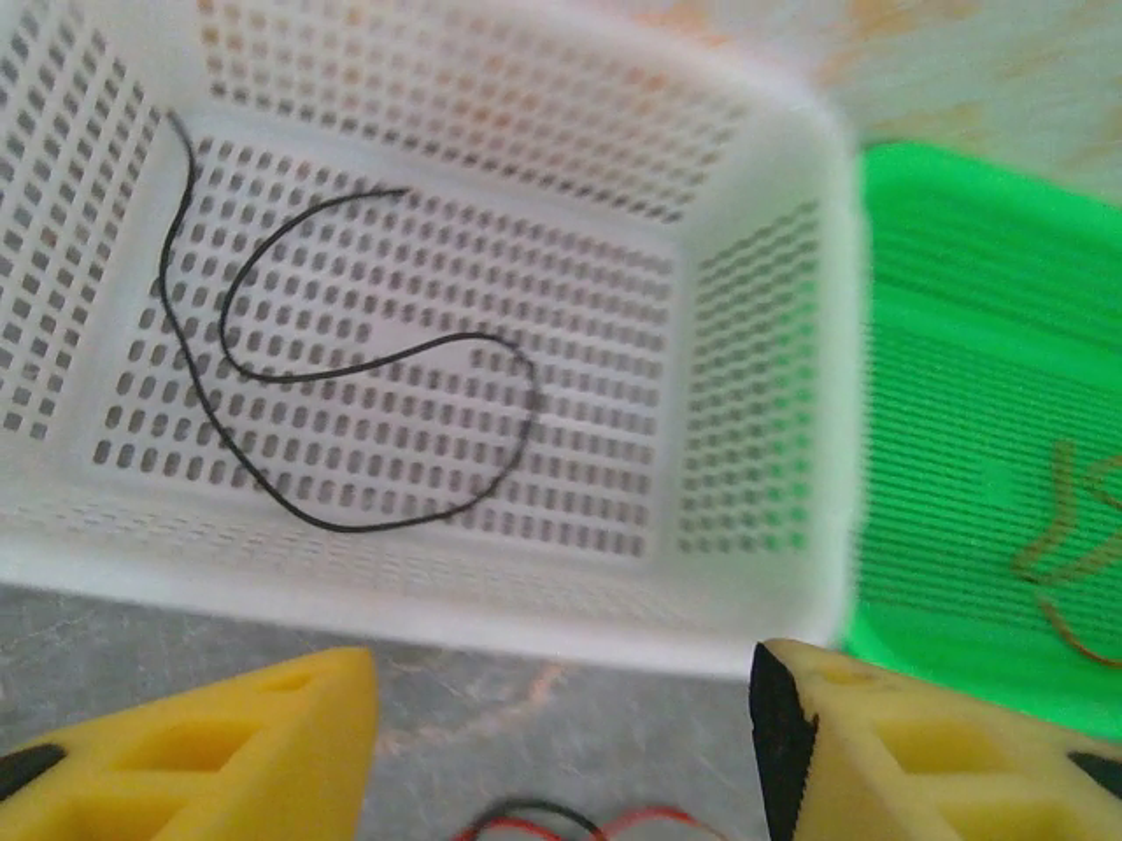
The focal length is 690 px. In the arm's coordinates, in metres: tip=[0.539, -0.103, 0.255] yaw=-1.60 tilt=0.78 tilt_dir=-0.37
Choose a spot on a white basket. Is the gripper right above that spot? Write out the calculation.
White basket: pixel (633, 200)
Going straight down, the gripper lands at: (435, 641)
Error right in the image ≈ 0.107 m
Error up in the image ≈ 0.224 m
Image right, in the arm's axes = (cos(yaw), sin(yaw)) = (cos(-1.60), sin(-1.60)) = (-0.029, -1.000)
Image up, in the arm's axes = (-sin(yaw), cos(yaw)) = (1.000, -0.029)
Move = error right × image right + error up × image up = 0.107 × (-0.029, -1.000) + 0.224 × (1.000, -0.029) = (0.221, -0.113) m
Goal = tip + move = (0.539, -0.103) + (0.221, -0.113) = (0.760, -0.216) m
Distance to move = √(0.221² + (-0.113)²) = 0.248 m
Lined up (within 0.02 m)? 0.248 ≥ 0.02, so no
